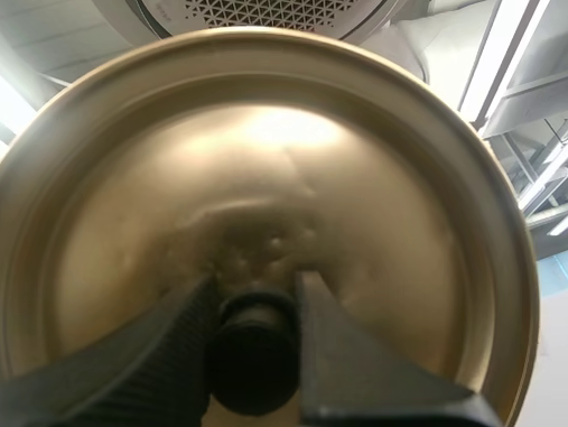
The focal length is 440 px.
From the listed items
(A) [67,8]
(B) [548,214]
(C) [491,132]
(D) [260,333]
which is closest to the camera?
(D) [260,333]

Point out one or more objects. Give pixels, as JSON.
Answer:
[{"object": "lid", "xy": [279, 163]}]

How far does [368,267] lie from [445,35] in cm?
223.1

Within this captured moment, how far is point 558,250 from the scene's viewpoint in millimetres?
5516

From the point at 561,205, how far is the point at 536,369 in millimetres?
6108

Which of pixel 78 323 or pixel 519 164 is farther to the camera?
pixel 519 164

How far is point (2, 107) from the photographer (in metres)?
1.366

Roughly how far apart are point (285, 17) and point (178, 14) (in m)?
0.278

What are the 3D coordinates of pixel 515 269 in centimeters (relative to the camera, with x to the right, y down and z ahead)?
(7.5, 1.8, 13.8)

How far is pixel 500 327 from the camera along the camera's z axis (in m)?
0.141

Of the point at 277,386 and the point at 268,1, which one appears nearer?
the point at 277,386

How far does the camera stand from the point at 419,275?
0.468ft

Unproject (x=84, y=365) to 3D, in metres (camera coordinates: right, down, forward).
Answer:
(-0.034, 0.026, 0.077)

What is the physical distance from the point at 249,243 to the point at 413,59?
82.47 inches

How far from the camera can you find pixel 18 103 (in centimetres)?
140.4

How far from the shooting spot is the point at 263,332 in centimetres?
11.6

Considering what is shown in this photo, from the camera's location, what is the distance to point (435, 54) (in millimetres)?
2004

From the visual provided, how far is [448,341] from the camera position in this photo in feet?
0.475
